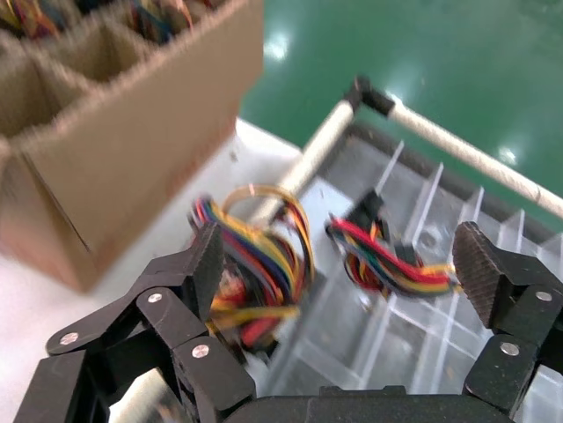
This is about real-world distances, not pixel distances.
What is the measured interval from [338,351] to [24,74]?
46.5 cm

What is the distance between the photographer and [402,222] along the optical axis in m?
0.584

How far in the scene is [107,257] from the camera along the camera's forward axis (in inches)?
20.07

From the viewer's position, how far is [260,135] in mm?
763

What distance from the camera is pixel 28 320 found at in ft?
1.612

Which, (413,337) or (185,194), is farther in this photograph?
(185,194)

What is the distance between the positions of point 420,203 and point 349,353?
26.1 centimetres

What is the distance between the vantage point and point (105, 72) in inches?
17.99

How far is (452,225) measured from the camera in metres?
0.595

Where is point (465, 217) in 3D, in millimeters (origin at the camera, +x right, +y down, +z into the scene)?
(300, 9, 600)

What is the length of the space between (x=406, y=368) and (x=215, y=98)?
0.439m

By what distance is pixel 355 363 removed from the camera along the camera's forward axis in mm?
500

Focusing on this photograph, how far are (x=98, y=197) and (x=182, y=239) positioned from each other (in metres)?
0.228

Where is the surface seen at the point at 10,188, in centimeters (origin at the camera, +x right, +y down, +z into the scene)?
(-22.3, -1.9, 33.3)

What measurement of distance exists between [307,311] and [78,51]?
40.9cm

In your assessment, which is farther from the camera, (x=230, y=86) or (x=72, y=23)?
(x=230, y=86)

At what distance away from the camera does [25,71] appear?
1.219 feet

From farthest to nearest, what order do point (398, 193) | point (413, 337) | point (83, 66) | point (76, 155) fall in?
point (398, 193), point (413, 337), point (83, 66), point (76, 155)

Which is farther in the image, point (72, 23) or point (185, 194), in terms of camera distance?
point (185, 194)

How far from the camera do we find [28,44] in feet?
1.301

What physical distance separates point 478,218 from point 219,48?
48.1 cm

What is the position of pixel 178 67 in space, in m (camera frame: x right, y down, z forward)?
(-0.108, -0.152, 0.416)

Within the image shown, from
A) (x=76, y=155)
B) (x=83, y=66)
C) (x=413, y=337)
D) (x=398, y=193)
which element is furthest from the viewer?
(x=398, y=193)
